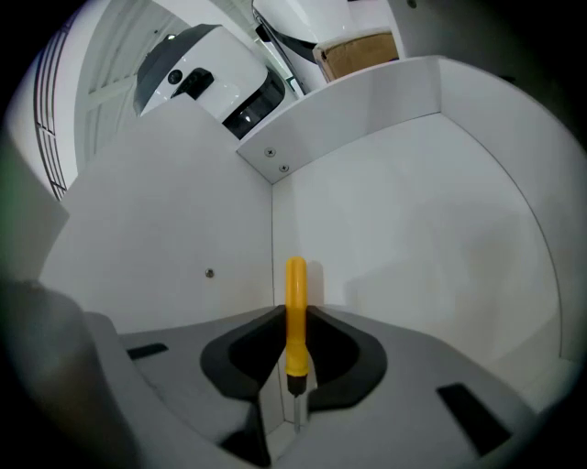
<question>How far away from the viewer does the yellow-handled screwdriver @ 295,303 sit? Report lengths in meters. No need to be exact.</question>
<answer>0.11m.</answer>
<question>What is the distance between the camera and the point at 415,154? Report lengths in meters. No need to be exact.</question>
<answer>0.10m.</answer>
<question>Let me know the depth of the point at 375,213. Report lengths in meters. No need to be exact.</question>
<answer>0.11m.</answer>
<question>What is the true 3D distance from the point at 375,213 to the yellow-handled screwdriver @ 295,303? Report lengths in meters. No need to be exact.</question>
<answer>0.10m.</answer>
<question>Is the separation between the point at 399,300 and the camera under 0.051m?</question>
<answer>Nope.</answer>
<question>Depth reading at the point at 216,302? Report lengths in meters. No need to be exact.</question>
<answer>0.09m.</answer>
